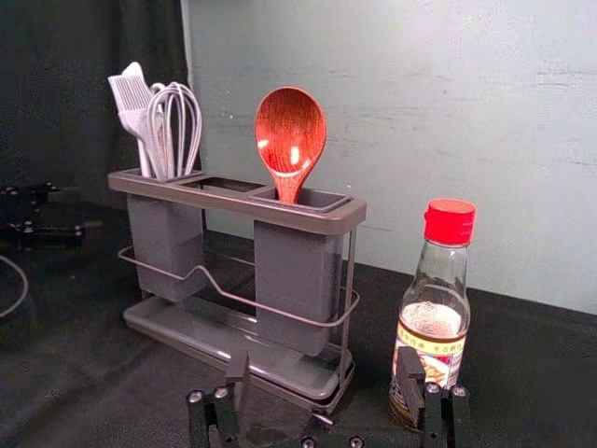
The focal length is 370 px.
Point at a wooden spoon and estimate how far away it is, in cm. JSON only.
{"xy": [289, 119], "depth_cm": 28.9}
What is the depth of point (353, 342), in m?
0.372
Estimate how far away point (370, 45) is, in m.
0.735
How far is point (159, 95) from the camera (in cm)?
30.8
